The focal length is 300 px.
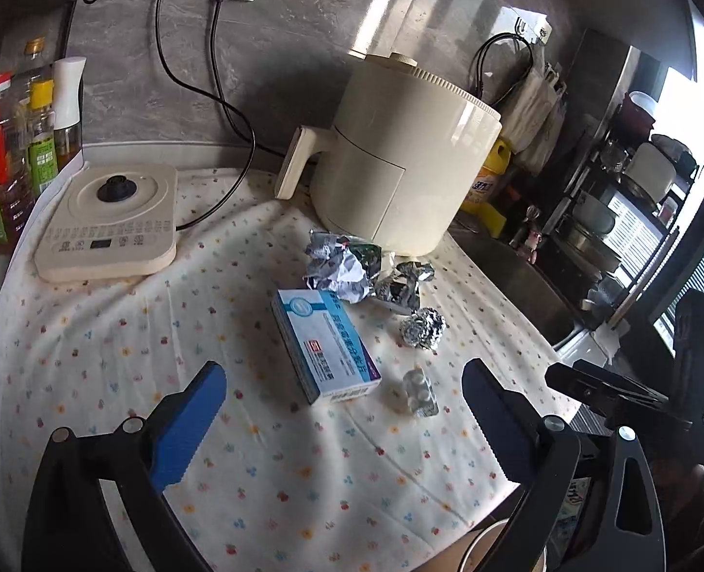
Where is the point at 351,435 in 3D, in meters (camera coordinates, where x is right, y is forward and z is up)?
(0.001, 0.220, -0.121)

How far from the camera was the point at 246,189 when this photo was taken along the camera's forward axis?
16.33 inches

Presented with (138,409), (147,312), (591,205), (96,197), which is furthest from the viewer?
(591,205)

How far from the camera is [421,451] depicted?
0.227m

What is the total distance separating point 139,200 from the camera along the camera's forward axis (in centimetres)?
28.6

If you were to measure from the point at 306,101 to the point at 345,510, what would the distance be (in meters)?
0.552

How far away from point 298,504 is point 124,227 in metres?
0.311

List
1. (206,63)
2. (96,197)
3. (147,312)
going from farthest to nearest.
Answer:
(206,63) > (96,197) > (147,312)

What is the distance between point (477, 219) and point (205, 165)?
0.632 m

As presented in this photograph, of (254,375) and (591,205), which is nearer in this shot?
(254,375)

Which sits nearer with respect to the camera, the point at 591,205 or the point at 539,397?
the point at 539,397

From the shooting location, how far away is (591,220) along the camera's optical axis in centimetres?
59.8

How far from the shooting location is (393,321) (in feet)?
1.077

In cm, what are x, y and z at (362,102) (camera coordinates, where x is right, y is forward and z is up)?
(1.4, 31.6, 22.5)

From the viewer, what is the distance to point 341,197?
377 mm

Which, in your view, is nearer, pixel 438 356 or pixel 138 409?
pixel 138 409

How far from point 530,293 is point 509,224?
0.641 feet

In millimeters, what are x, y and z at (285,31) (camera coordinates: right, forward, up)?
(-99, 329, 394)

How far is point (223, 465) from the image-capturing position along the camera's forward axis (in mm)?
167

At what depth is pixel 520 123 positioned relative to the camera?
561 mm

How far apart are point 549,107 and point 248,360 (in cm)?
84.5

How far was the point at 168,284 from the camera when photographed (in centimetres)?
25.5

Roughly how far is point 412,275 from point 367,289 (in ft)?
0.204
